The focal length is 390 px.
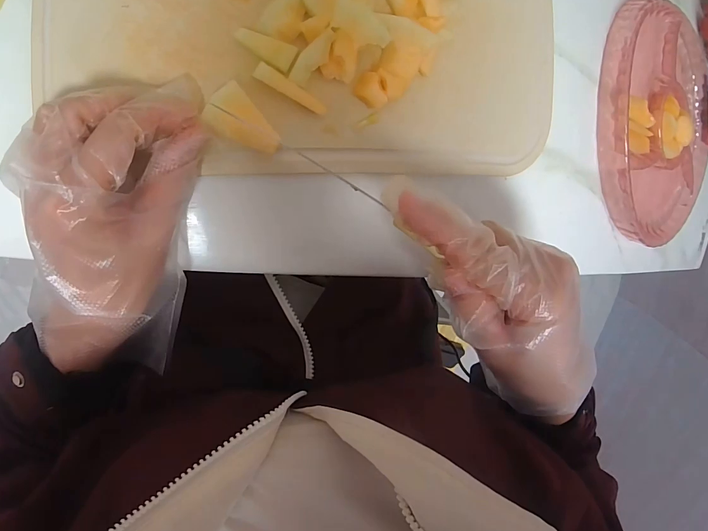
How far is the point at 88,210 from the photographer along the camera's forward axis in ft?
0.413

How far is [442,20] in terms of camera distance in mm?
188

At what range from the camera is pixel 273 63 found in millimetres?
176

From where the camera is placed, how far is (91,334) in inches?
6.55

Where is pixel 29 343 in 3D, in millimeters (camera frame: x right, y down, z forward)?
(-193, 54, 174)

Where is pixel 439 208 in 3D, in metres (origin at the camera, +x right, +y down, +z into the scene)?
(0.039, -0.025, 0.173)

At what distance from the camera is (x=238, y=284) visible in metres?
0.289

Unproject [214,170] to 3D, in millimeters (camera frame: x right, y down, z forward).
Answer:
(-74, -51, 196)

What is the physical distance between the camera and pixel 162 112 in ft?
0.489

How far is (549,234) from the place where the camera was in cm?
29.6

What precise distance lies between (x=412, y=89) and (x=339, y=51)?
5.1 centimetres

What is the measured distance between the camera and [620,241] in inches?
13.69

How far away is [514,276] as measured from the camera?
17.0cm
